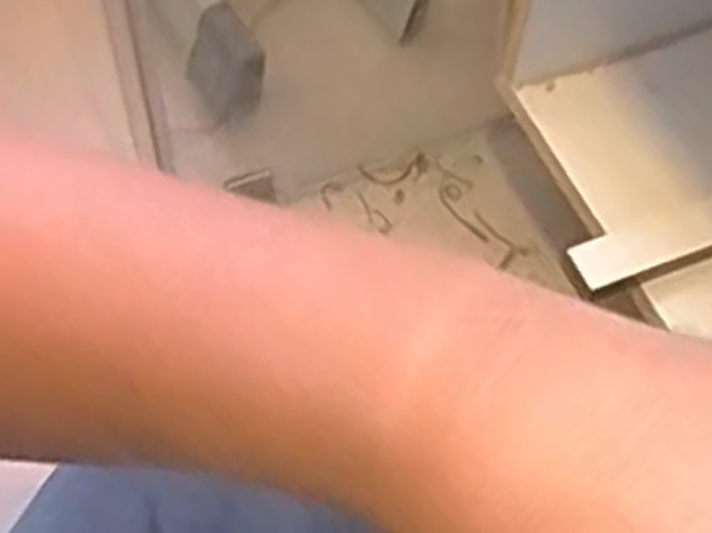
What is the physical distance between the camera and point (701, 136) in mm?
847

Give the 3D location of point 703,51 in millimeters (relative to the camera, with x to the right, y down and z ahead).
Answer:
(269, -170, 911)

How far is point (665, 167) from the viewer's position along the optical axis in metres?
0.826

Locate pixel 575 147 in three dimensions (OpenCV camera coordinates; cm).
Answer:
(15.6, -8.7, 83.4)

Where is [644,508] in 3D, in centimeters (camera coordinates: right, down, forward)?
(4.0, 3.4, 16.9)

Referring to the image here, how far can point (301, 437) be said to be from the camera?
18.6 centimetres

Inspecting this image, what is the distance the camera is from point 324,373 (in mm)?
185

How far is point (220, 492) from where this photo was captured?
48.8cm

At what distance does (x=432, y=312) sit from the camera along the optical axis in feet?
0.626

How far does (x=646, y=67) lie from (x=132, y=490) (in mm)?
578

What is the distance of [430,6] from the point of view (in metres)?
1.068

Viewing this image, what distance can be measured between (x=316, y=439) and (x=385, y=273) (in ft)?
0.104

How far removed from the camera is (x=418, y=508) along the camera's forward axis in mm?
178

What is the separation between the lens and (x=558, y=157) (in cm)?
83.0
